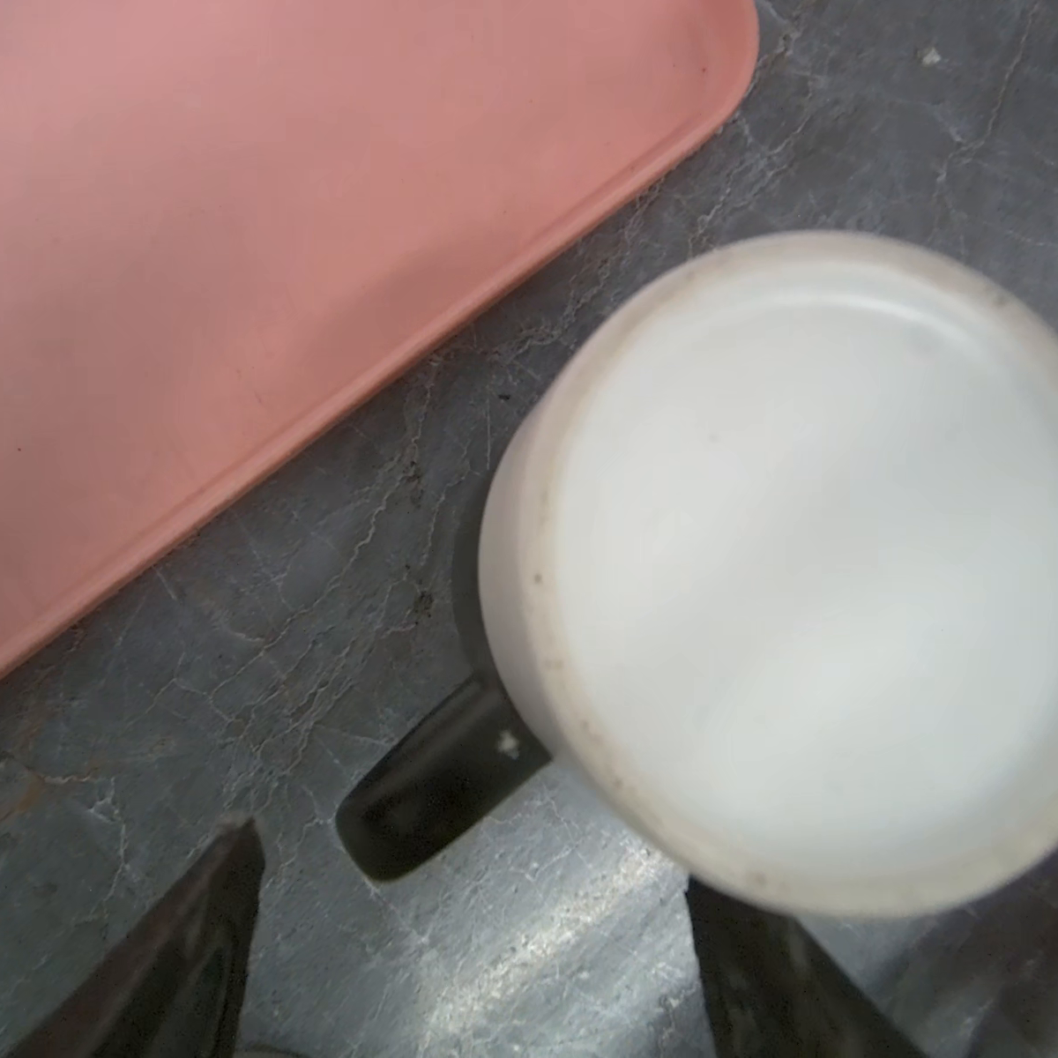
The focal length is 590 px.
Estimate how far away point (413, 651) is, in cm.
16.0
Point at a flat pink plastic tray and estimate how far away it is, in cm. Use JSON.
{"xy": [68, 320], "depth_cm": 16.5}
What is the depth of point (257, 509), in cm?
16.4
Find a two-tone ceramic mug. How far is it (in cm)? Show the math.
Pixel: (817, 578)
Edges: (729, 894), (808, 231)
Span in pixels = sqrt((808 - 729)^2 + (894 - 231)^2) = 668 px
True span ≈ 6.6 cm
Depth = focal length * true span / span in pixels = 590 * 6.6 / 668 = 5.8 cm
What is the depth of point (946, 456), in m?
0.07
